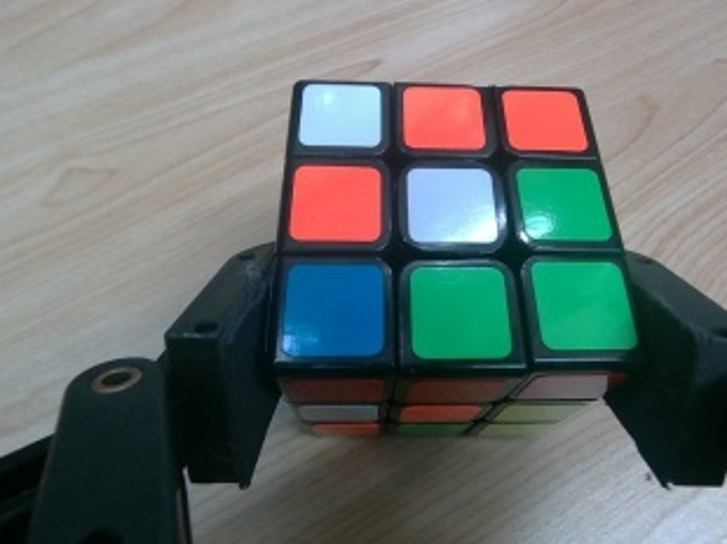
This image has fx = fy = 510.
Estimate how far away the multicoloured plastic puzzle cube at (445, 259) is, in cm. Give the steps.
True size ≈ 5.2 cm
Endpoints: (277, 259), (622, 259)
Apparent size = 622 - 277 = 345 px
Depth = focal length * true size / apparent size = 510 * 5.2 / 345 = 7.7 cm
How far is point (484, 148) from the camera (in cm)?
8.5
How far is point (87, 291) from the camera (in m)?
0.13
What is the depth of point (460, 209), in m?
0.08
